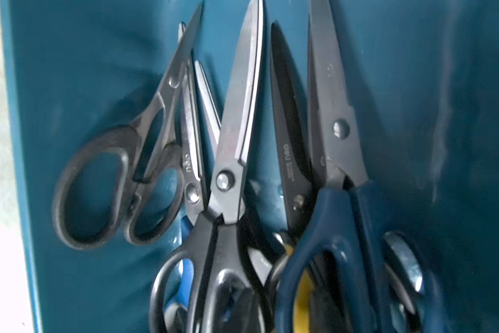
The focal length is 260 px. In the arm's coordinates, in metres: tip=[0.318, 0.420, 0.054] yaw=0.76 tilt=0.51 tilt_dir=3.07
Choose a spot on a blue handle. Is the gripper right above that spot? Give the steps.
Blue handle: pixel (329, 233)
Spot straight below the gripper: (273, 303)
Offset right in the image ≈ 0.019 m
Offset up in the image ≈ 0.026 m
Image right, in the arm's axes = (cos(yaw), sin(yaw)) = (cos(0.76), sin(0.76)) = (0.725, 0.689)
Image up, in the arm's axes = (-sin(yaw), cos(yaw)) = (-0.689, 0.725)
Move = offset right × image right + offset up × image up = 0.019 × (0.725, 0.689) + 0.026 × (-0.689, 0.725) = (-0.004, 0.032) m
New position = tip + move = (0.318, 0.420) + (-0.004, 0.032) = (0.314, 0.452) m
Distance to move = √((-0.004)² + 0.032²) = 0.032 m
Lined up (within 0.02 m)? 0.032 ≥ 0.02, so no
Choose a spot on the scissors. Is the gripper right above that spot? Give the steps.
Scissors: pixel (353, 224)
Spot straight below the gripper: (273, 303)
Offset right in the image ≈ 0.027 m
Offset up in the image ≈ 0.028 m
Image right, in the arm's axes = (cos(yaw), sin(yaw)) = (cos(0.76), sin(0.76)) = (0.725, 0.689)
Image up, in the arm's axes = (-sin(yaw), cos(yaw)) = (-0.689, 0.725)
Move = offset right × image right + offset up × image up = 0.027 × (0.725, 0.689) + 0.028 × (-0.689, 0.725) = (0.000, 0.039) m
New position = tip + move = (0.318, 0.420) + (0.000, 0.039) = (0.318, 0.459) m
Distance to move = √(0.000² + 0.039²) = 0.039 m
Lined up (within 0.02 m)? 0.039 ≥ 0.02, so no
